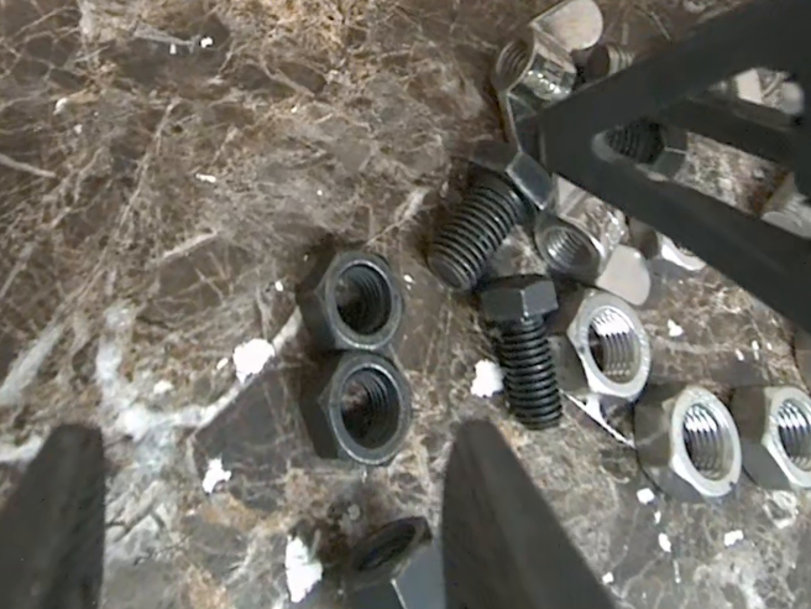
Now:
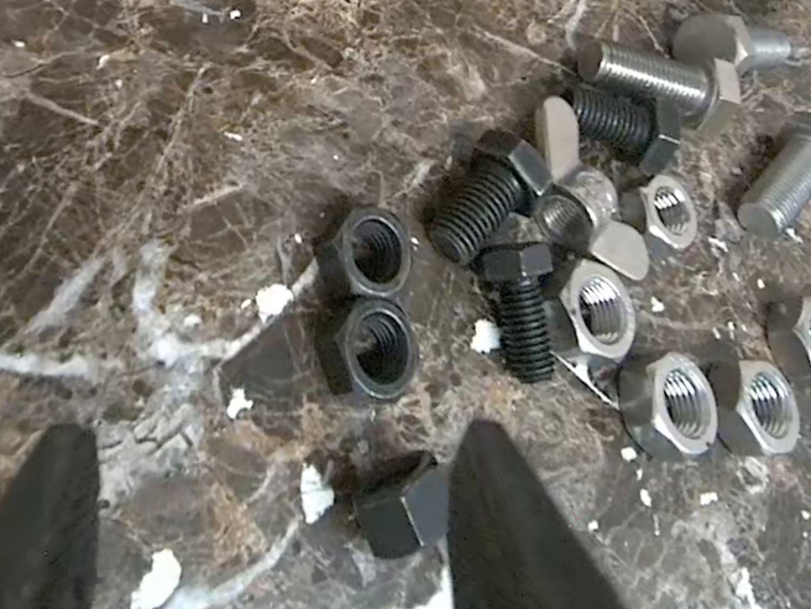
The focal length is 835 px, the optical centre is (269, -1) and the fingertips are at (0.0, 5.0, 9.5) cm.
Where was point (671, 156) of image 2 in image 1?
[684, 165]
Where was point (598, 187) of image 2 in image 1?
[602, 213]
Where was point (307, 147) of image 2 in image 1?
[287, 184]
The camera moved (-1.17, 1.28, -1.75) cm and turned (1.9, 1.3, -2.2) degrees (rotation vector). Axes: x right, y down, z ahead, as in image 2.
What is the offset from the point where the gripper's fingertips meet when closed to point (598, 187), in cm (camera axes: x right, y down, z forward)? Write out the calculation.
Match in image 1: (602, 213)
Lens distortion: small
Without the rotation = (602, 213) rotated by (-1.9, -1.3, 2.2) degrees = (574, 253)
Parallax in y = 253 − 187 = 66 px
Pixels from centre = 253 − (-1) = 254 px
Depth = (focal length × move down − pixels from centre × move ahead) ÷ parallax = (835 × 1.28 − 254 × (-1.75)) ÷ 66 = (1068.8 − (-444.5)) ÷ 66 = 1513.3 ÷ 66 = 22.9 cm
Right of the camera ≈ 9.0 cm
Down from the camera ≈ 4.8 cm
Offset = (right, down, depth) − fingertips = (9.0, 4.8, 22.9) − (0.0, 5.0, 9.5) = (9.0, -0.2, 13.4) cm
Between the fingers? no
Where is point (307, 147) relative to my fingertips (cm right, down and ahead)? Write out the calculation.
Match in image 1: (287, 184)
Lens distortion: small
Without the rotation = (287, 184) rotated by (-1.9, -1.3, 2.2) degrees = (260, 213)
Parallax in y = 213 − 147 = 66 px
Pixels from centre = 213 − (-1) = 214 px
Depth = (focal length × move down − pixels from centre × move ahead) ÷ parallax = (835 × 1.28 − 214 × (-1.75)) ÷ 66 = (1068.8 − (-374.5)) ÷ 66 = 1443.3 ÷ 66 = 21.9 cm
Right of the camera ≈ 1.0 cm
Down from the camera ≈ 3.6 cm
Offset = (right, down, depth) − fingertips = (1.0, 3.6, 21.9) − (0.0, 5.0, 9.5) = (1.0, -1.4, 12.4) cm
Between the fingers? no
